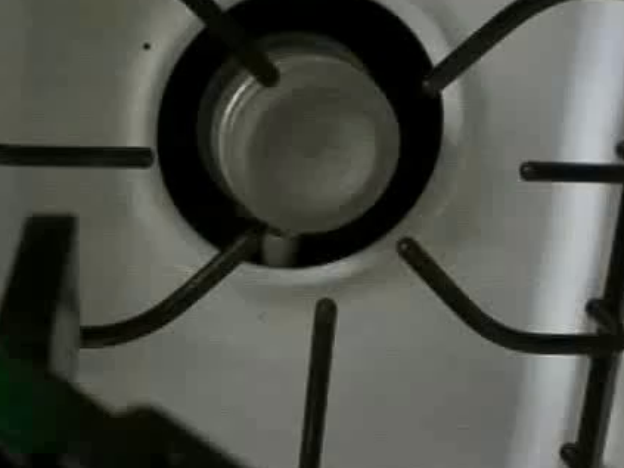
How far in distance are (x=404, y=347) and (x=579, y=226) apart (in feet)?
0.25

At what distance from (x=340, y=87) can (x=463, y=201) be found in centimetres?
6.9

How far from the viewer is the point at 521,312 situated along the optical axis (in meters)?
0.42

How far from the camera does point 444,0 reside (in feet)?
1.21

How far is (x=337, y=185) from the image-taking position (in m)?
0.37

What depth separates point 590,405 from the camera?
42.3 cm

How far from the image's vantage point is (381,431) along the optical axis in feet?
1.38

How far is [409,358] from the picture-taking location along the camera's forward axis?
413 millimetres

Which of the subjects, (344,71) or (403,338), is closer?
(344,71)

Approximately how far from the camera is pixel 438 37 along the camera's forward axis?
1.223 ft

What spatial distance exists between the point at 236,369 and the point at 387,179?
0.291 ft

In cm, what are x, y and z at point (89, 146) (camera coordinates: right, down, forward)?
(-7.4, -2.9, 35.1)

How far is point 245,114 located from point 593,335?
15.6 centimetres

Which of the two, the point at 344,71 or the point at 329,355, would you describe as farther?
the point at 329,355

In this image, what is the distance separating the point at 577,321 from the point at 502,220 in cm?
4.8

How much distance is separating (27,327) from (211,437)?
0.29 metres

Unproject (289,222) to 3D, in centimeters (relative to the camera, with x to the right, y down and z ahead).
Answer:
(-0.8, -0.4, 37.2)

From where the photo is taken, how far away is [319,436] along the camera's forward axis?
0.41m

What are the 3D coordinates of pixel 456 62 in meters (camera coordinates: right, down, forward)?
(0.047, -0.057, 0.363)

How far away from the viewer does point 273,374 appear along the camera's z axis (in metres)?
0.40
